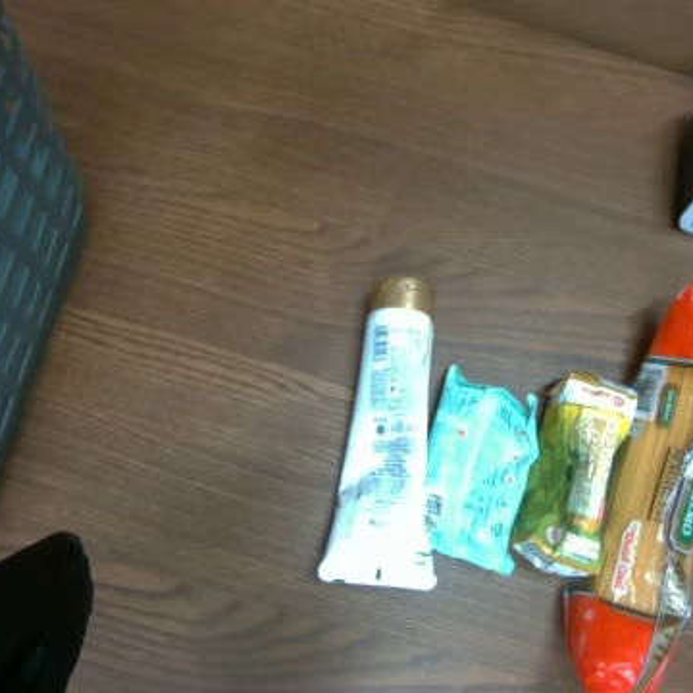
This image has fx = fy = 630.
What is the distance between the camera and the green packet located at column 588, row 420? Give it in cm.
42.8 centimetres.

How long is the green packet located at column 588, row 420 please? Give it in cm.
13.8 centimetres.

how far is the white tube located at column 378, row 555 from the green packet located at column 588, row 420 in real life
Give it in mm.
168 millimetres.

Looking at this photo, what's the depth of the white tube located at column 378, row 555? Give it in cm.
40.8 centimetres.

